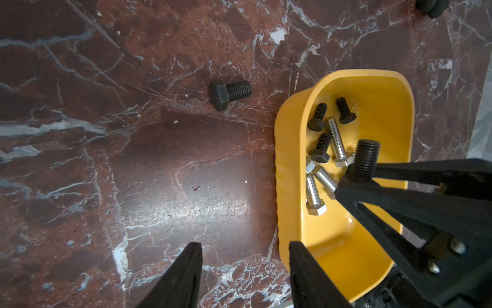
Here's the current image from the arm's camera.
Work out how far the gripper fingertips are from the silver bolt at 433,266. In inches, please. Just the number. 4.5
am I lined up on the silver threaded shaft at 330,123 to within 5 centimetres No.
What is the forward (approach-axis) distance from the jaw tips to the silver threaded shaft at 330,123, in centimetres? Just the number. 15.2
